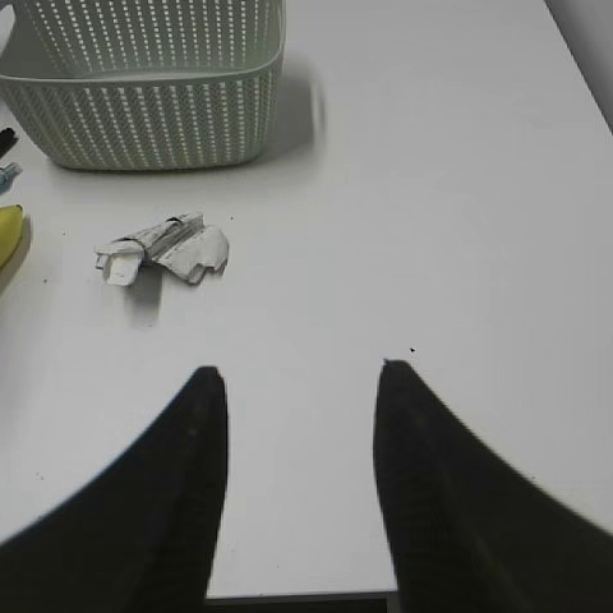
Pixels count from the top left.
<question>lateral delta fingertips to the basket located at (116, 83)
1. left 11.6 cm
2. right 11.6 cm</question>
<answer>1.</answer>
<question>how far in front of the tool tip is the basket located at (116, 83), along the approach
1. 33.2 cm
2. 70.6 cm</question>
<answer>1.</answer>
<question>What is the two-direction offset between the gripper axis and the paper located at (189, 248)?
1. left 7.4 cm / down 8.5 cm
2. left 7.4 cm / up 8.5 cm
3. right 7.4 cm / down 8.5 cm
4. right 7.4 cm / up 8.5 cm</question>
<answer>1.</answer>
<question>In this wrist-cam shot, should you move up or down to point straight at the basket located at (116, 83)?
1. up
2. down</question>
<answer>1.</answer>
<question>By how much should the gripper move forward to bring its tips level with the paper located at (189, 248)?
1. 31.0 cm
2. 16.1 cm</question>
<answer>1.</answer>
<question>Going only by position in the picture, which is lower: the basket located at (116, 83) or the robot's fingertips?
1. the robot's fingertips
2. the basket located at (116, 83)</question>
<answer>1.</answer>
